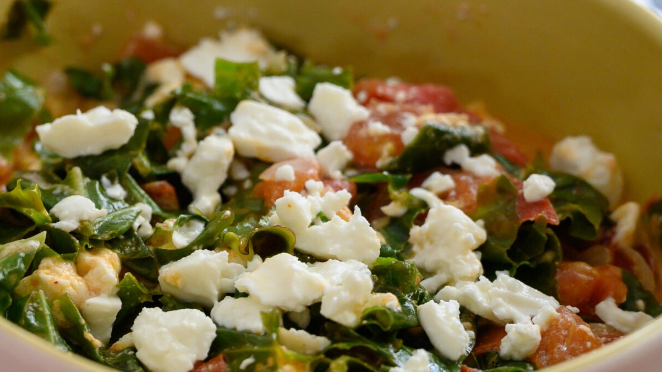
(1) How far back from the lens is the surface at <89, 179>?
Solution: Approx. 36.6 cm
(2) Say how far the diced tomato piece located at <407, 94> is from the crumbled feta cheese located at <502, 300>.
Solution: Approx. 7.1 cm
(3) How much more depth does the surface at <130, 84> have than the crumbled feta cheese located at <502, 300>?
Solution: Approx. 7.1 cm
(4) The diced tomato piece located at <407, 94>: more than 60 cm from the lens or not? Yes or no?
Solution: No
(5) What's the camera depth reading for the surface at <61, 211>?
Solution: Approx. 35.1 cm
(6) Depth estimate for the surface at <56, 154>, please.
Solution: Approx. 37.4 cm
